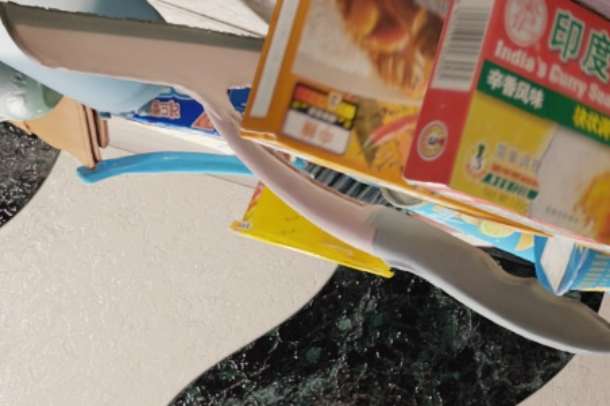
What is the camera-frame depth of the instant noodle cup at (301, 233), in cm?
103.5
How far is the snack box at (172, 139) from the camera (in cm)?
99.2
